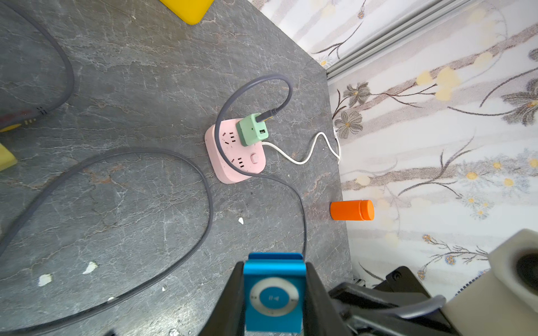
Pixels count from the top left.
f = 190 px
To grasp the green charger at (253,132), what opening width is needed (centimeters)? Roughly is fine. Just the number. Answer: 5
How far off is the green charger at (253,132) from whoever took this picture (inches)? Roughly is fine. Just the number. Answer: 12
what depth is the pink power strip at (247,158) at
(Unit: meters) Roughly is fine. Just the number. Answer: 0.33
